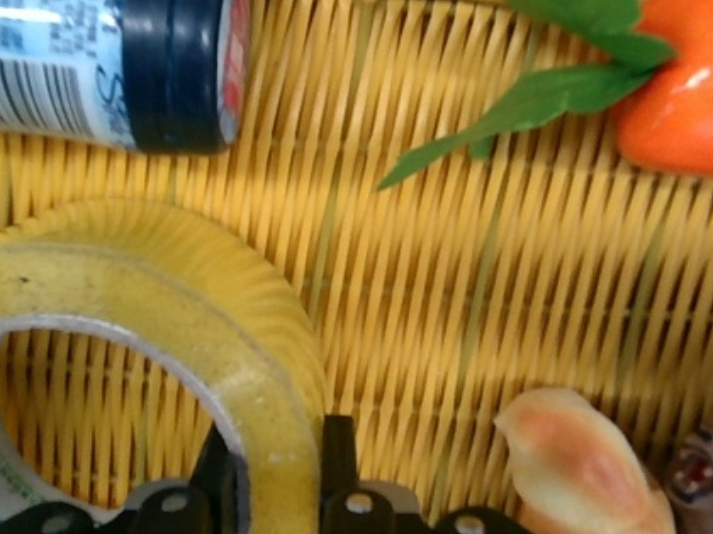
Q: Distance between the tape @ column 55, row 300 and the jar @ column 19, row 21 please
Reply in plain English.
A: About 55 mm apart.
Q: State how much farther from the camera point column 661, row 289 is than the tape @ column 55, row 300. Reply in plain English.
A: Close to 68 mm.
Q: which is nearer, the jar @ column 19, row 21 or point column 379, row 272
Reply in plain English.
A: The jar @ column 19, row 21, it seems.
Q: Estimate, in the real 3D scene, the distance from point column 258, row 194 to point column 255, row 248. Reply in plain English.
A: About 15 mm, straight-line.
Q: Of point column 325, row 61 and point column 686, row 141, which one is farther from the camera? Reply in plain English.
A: I'd go with point column 325, row 61.
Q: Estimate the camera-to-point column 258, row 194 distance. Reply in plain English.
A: About 176 mm.
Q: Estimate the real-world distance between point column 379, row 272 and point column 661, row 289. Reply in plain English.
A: approx 78 mm
